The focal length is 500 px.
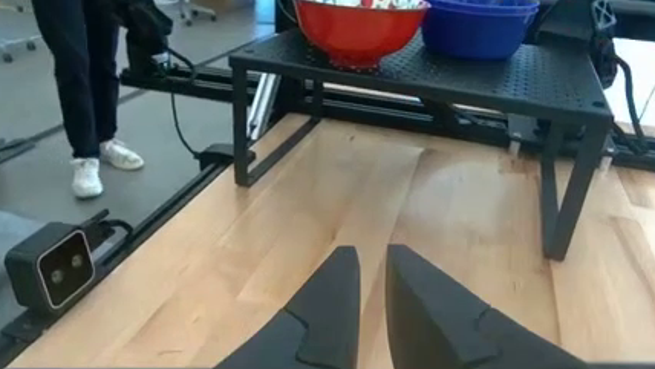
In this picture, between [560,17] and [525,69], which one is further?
[560,17]

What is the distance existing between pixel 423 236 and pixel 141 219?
0.844 feet

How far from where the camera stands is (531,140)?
618 millimetres

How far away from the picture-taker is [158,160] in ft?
7.962

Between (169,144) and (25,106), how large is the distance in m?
1.057

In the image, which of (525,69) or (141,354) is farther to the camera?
(525,69)

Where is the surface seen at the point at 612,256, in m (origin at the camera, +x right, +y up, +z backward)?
(0.253, -0.064, -0.442)

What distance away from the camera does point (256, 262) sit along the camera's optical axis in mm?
410

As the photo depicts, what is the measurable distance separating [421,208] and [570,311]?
167 mm

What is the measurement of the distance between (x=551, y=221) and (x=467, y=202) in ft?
0.269

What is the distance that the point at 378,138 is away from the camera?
0.652 metres

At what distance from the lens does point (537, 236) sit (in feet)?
1.529

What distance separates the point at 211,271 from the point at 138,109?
2.853 m

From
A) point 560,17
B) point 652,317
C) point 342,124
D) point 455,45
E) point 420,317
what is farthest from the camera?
point 342,124

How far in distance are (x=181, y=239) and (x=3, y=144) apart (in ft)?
8.231

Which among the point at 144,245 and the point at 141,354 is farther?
the point at 144,245

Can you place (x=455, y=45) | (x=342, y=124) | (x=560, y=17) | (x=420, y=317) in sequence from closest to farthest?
(x=420, y=317) < (x=455, y=45) < (x=560, y=17) < (x=342, y=124)

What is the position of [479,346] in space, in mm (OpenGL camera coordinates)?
(20, -21, -64)

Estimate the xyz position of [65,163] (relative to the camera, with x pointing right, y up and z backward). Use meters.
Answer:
(-1.242, 0.101, -2.355)

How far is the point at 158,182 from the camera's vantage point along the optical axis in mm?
2225

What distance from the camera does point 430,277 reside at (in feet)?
0.287

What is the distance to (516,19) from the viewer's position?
0.456 metres

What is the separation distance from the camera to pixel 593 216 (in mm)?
502
